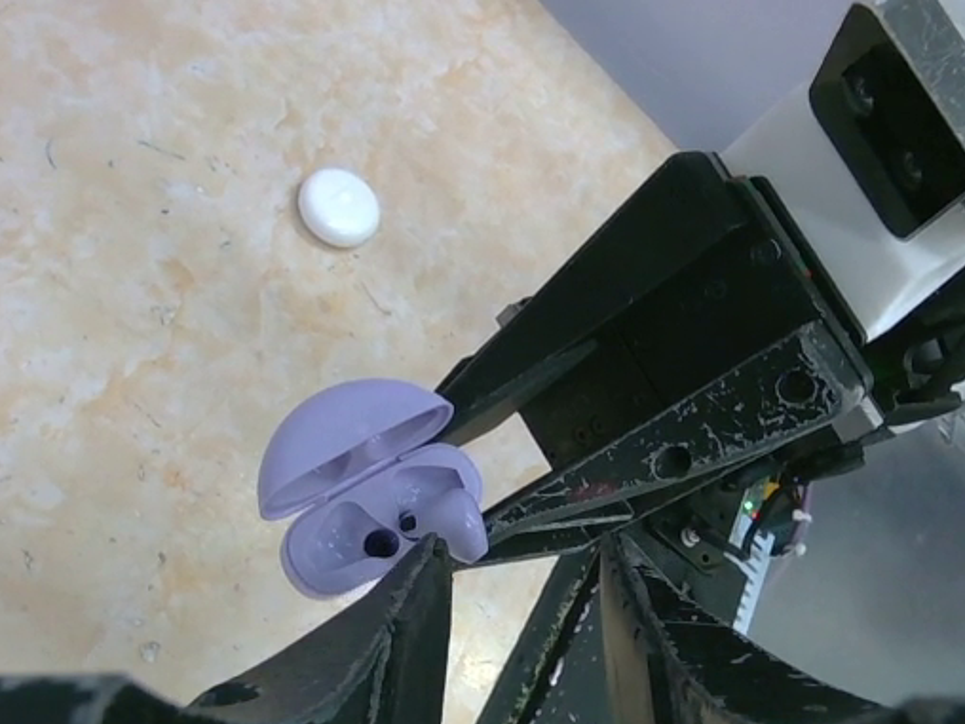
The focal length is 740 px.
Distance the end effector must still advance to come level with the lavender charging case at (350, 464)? 0.021 meters ahead.
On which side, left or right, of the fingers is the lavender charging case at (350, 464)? Looks like left.
